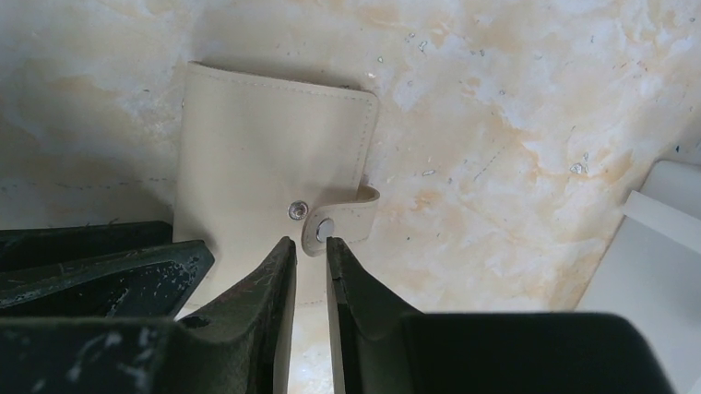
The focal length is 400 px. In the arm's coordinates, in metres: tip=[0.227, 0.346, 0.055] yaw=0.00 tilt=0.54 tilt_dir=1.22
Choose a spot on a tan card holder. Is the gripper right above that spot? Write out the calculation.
Tan card holder: at (278, 134)
Where the gripper would land: (305, 224)
Error right in the picture ≈ -0.009 m
Error up in the picture ≈ 0.037 m
Picture right, in the arm's axes = (cos(yaw), sin(yaw)) = (cos(0.00), sin(0.00)) = (1.000, 0.000)
Picture up, in the arm's axes = (-sin(yaw), cos(yaw)) = (0.000, 1.000)
Move = error right * picture right + error up * picture up = -0.009 * (1.000, 0.000) + 0.037 * (0.000, 1.000) = (-0.009, 0.037) m
Goal = tip + move = (0.227, 0.346) + (-0.009, 0.037) = (0.218, 0.383) m
Distance to move = sqrt((-0.009)^2 + 0.037^2) = 0.038 m
Lined up (within 0.02 m)? 0.038 >= 0.02, so no
